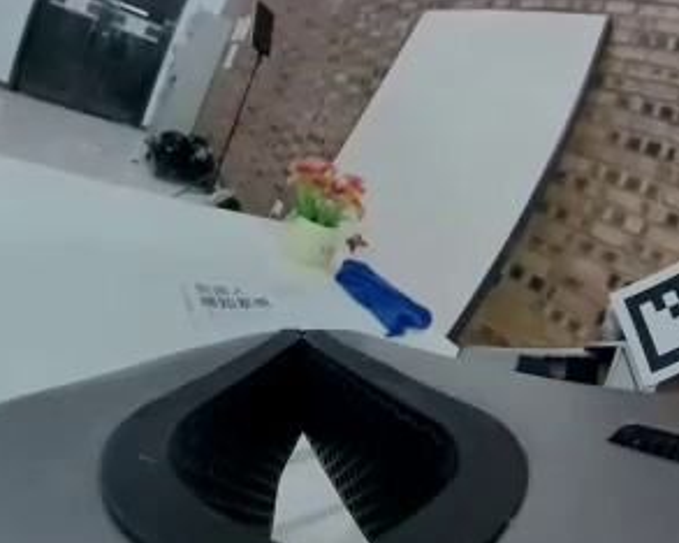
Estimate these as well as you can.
the surface at x=571, y=237 distance from the surface at x=54, y=84 (meters): 5.51
sensor-to-surface at x=82, y=117 distance (meters): 3.57
nearest pick (the surface at x=548, y=91, the surface at x=473, y=1): surface at x=548, y=91
far object the surface at x=497, y=210 vs the surface at x=170, y=168: surface at x=170, y=168
further back: the surface at x=54, y=84 or the surface at x=571, y=237: surface at x=54, y=84
the surface at x=170, y=168 to the surface at x=497, y=210 dist (meters): 3.03
distance between the surface at x=548, y=91 and the surface at x=82, y=117 (meters): 5.03
